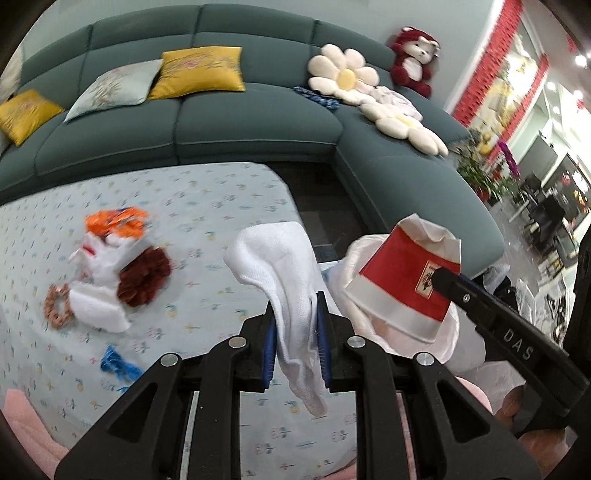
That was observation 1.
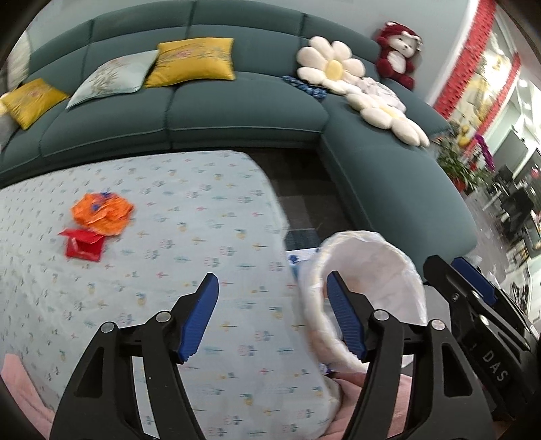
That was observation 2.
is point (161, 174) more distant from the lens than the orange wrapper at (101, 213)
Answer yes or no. yes
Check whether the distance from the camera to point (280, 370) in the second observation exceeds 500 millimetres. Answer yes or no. no
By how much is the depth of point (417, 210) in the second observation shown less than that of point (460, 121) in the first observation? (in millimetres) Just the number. 804
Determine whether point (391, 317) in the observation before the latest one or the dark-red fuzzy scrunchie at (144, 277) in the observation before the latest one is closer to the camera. point (391, 317) in the observation before the latest one
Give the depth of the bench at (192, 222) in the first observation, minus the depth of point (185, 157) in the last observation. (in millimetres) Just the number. -63
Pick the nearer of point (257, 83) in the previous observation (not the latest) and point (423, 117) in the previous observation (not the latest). point (257, 83) in the previous observation (not the latest)
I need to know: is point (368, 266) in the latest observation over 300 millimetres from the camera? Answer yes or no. yes
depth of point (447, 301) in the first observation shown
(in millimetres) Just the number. 141
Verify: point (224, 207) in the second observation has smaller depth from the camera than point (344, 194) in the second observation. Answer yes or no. yes
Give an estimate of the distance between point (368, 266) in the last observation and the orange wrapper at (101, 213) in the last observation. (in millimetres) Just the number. 521
